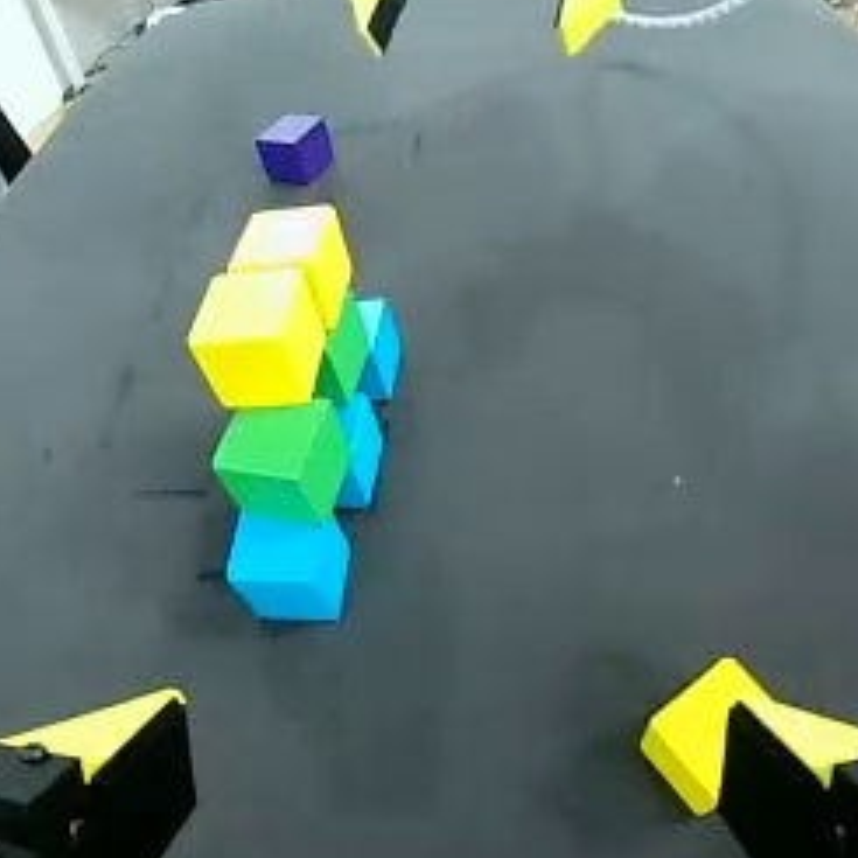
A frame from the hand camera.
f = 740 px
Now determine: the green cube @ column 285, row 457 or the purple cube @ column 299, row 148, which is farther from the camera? The purple cube
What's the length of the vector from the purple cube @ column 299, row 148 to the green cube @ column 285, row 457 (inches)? 9.7 in
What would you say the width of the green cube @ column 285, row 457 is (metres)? 0.041 m
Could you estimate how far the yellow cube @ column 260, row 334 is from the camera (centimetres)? 20.4 cm
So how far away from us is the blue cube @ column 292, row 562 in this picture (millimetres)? 225 mm
